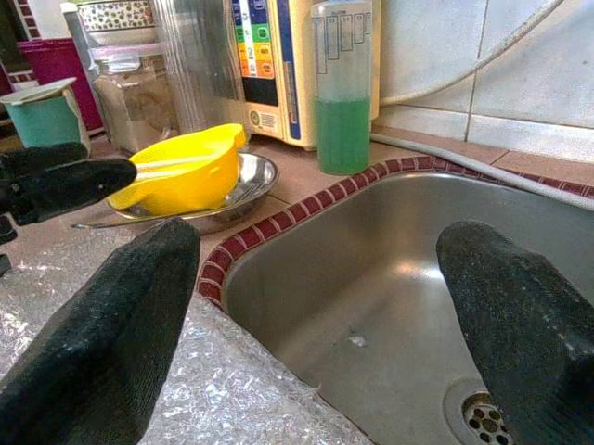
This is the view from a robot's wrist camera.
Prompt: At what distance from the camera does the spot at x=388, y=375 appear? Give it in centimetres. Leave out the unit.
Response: 37.0

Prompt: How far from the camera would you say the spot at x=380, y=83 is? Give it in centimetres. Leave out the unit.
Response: 53.2

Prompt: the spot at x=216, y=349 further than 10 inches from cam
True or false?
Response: False

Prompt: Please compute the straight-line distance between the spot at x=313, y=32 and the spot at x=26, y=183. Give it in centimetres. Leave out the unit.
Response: 27.9

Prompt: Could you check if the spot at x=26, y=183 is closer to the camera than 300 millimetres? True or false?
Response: True

